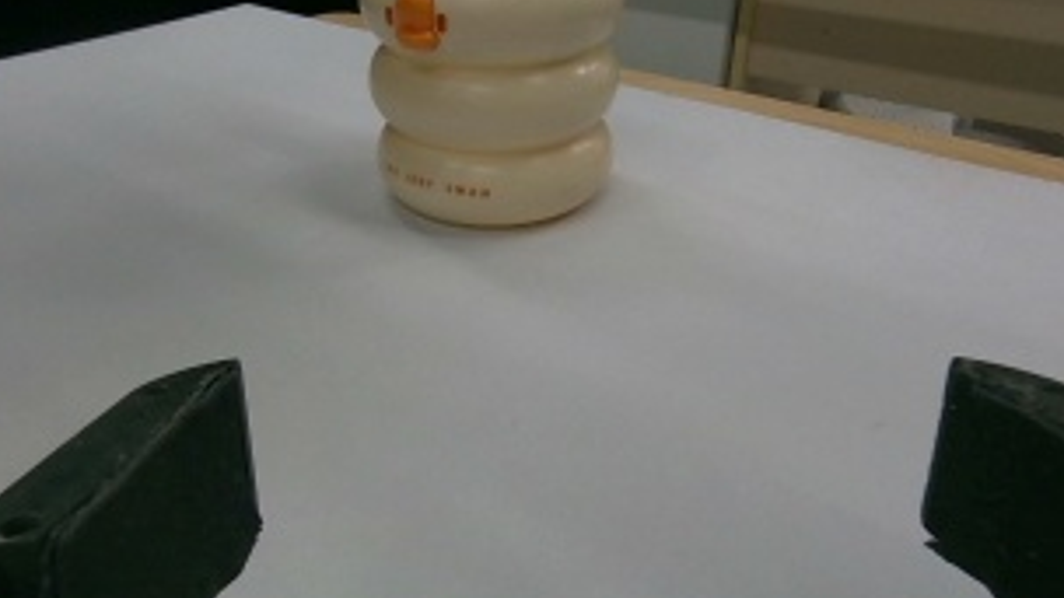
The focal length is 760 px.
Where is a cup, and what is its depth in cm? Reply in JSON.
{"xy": [491, 5], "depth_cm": 26.3}
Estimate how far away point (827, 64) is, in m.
1.379
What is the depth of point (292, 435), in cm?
21.7
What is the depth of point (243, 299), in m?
0.276
